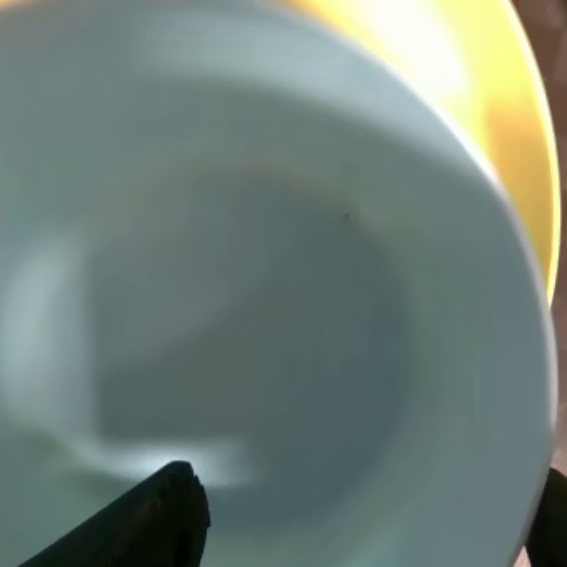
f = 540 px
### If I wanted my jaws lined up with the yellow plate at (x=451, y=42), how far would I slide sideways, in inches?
The off-center distance of the yellow plate at (x=451, y=42) from the gripper centerline is 0.7 inches to the right.

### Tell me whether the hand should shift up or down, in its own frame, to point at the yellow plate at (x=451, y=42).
In gripper coordinates, pointing straight at the yellow plate at (x=451, y=42) requires the gripper to move up.

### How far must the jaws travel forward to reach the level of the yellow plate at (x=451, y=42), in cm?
The remaining forward travel before the fingers are even with the yellow plate at (x=451, y=42) is 5.5 centimeters.

